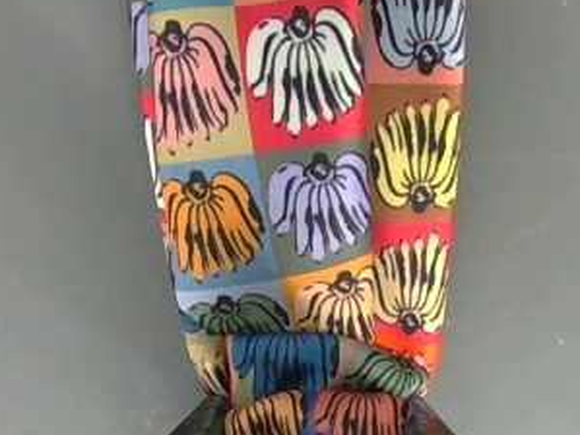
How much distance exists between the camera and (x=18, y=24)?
5.17 inches

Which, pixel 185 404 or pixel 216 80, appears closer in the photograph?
pixel 216 80

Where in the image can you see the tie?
[303, 142]

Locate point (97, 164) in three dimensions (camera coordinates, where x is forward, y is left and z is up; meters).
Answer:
(0.136, 0.034, 0.009)

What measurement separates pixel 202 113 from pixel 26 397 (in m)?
0.067

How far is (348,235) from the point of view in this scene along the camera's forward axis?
0.129 m

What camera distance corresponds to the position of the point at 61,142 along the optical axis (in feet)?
0.444

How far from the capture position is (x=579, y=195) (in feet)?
0.443

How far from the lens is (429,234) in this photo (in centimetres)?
13.1

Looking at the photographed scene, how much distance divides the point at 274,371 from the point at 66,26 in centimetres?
6.8

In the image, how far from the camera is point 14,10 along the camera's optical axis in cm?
13.1

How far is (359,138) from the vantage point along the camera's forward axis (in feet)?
0.415

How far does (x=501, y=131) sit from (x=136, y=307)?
7.3 cm

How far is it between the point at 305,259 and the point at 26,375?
61 mm

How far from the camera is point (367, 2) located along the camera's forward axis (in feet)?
0.408

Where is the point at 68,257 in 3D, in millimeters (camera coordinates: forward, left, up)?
(140, 40, -8)
